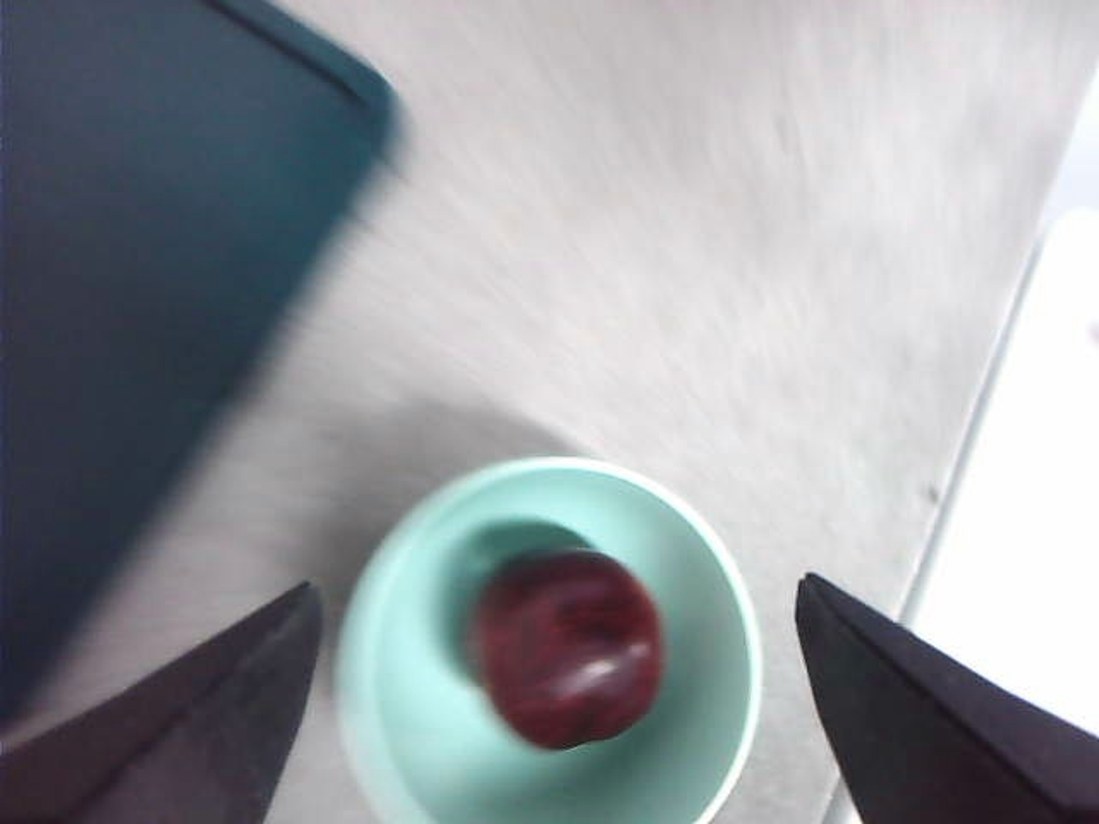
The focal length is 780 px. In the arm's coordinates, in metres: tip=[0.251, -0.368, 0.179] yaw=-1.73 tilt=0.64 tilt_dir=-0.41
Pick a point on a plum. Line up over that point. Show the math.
Plum: at (570, 646)
Spot straight below the gripper: (499, 609)
Offset right in the picture ≈ 0.019 m
Offset up in the picture ≈ -0.010 m
Picture right, in the arm's axes = (cos(yaw), sin(yaw)) = (cos(-1.73), sin(-1.73)) = (-0.159, -0.987)
Picture up, in the arm's axes = (-sin(yaw), cos(yaw)) = (0.987, -0.159)
Move = offset right * picture right + offset up * picture up = 0.019 * (-0.159, -0.987) + (-0.010) * (0.987, -0.159) = (-0.013, -0.017) m
New position = tip + move = (0.251, -0.368) + (-0.013, -0.017) = (0.238, -0.385) m
Distance to move = sqrt((-0.013)^2 + (-0.017)^2) = 0.021 m
Already lined up (within 0.02 m)? 0.021 >= 0.02, so no
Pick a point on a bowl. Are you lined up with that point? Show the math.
Bowl: at (392, 641)
Spot straight below the gripper: (499, 609)
Offset right in the picture ≈ -0.032 m
Offset up in the picture ≈ -0.009 m
Picture right, in the arm's axes = (cos(yaw), sin(yaw)) = (cos(-1.73), sin(-1.73)) = (-0.159, -0.987)
Picture up, in the arm's axes = (-sin(yaw), cos(yaw)) = (0.987, -0.159)
Move = offset right * picture right + offset up * picture up = -0.032 * (-0.159, -0.987) + (-0.009) * (0.987, -0.159) = (-0.004, 0.033) m
New position = tip + move = (0.251, -0.368) + (-0.004, 0.033) = (0.247, -0.335) m
Distance to move = sqrt((-0.004)^2 + 0.033^2) = 0.033 m
Lined up (within 0.02 m)? 0.033 >= 0.02, so no
